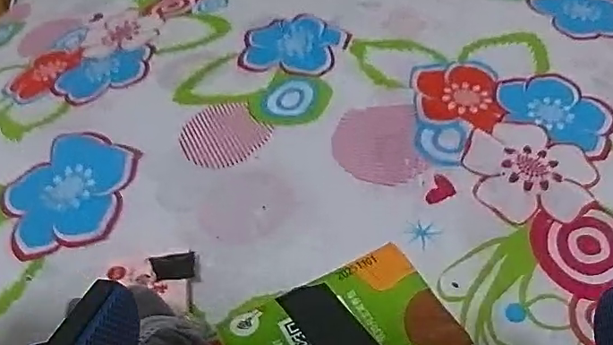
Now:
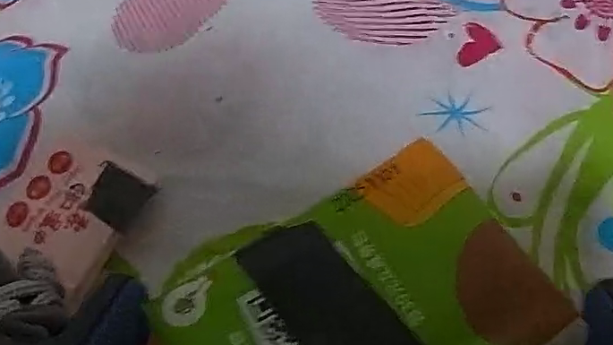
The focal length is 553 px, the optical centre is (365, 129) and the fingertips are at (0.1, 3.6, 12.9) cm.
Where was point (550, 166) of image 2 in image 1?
[479, 269]
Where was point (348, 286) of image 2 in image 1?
[344, 318]
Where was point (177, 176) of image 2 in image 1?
[233, 255]
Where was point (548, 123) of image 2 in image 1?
[480, 243]
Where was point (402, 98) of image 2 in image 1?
[387, 220]
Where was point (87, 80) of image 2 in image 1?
[161, 179]
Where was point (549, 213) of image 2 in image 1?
[475, 297]
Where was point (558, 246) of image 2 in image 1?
[479, 317]
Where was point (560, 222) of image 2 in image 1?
[481, 302]
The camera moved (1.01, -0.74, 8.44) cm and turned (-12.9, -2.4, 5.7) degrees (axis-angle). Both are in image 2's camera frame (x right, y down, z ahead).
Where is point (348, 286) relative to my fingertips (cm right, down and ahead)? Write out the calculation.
Same point in image 1: (344, 318)
Lens distortion: too large to triangulate
Depth by eye ~ 9.7 cm
Right of the camera = (x - centre x) * depth / focal length = (348 - 365) * 9.7 / 553 = -0.3 cm
Down from the camera = (y - centre y) * depth / focal length = (286 - 129) * 9.7 / 553 = 2.8 cm
Offset = (right, down, depth) - fingertips = (-0.3, 2.8, 9.7) - (0.1, 3.6, 12.9) = (-0.4, -0.8, -3.2) cm
Between the fingers? maybe
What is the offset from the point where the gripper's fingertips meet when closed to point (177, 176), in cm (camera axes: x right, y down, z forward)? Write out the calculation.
Same point in image 1: (233, 255)
Lens distortion: small
Corrected for the turn = (233, 255) rotated by (12.9, 2.4, -5.7) degrees = (267, 139)
Parallax in x = 267 - 177 = 90 px
Pixels from centre = 267 - 365 = -98 px
Depth = (focal length * move right - pixels from centre * move ahead) / parallax = (553 * 1.01 - (-98) * 8.44) / 90 = (558.53 - (-827.12)) / 90 = 1385.65 / 90 = 15.4 cm
Right of the camera ~ -5.5 cm
Down from the camera ~ 1.3 cm
Offset = (right, down, depth) - fingertips = (-5.5, 1.3, 15.4) - (0.1, 3.6, 12.9) = (-5.6, -2.3, 2.5) cm
Between the fingers? no
